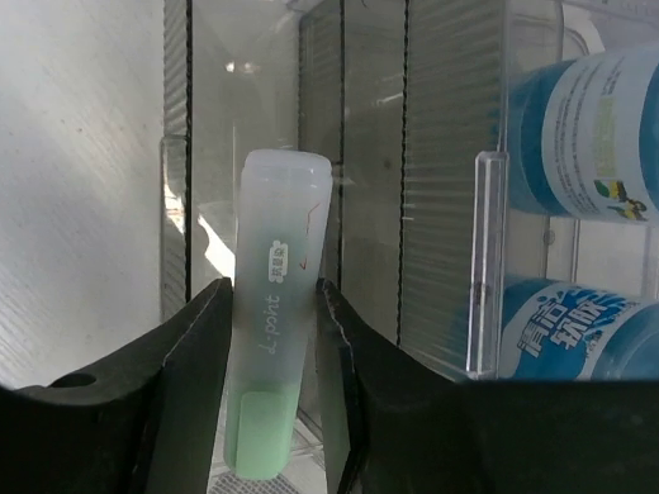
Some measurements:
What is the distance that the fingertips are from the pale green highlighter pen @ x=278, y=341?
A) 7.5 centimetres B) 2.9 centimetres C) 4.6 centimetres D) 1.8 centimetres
D) 1.8 centimetres
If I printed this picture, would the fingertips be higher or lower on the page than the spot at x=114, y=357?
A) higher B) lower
A) higher
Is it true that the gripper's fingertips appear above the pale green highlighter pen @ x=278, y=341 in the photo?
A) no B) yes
B) yes
